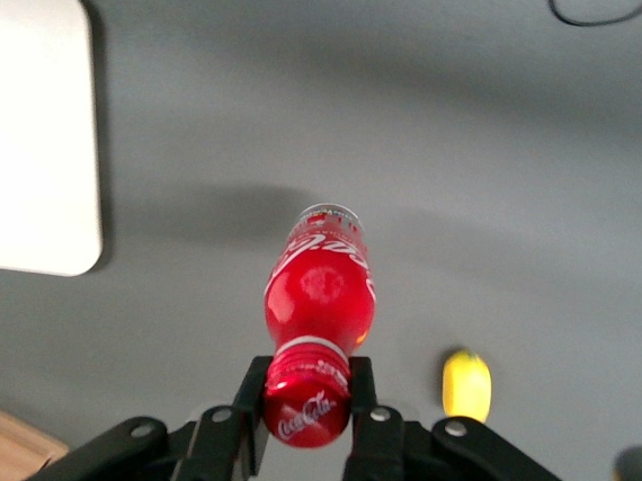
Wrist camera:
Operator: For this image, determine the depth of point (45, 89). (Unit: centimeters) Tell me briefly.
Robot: From where the picture was taken, point (45, 89) is about 38.7 cm away.
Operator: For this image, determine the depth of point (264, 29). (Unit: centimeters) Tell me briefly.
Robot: From where the picture was taken, point (264, 29) is about 36.6 cm away.
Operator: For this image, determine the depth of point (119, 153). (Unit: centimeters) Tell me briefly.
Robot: From where the picture was taken, point (119, 153) is about 40.6 cm away.
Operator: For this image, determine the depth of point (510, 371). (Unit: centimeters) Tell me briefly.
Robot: From where the picture was taken, point (510, 371) is about 47.7 cm away.
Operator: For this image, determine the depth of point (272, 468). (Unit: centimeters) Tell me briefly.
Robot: From where the picture was taken, point (272, 468) is about 53.6 cm away.
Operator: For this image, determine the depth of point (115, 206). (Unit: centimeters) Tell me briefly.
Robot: From where the picture was taken, point (115, 206) is about 42.5 cm away.
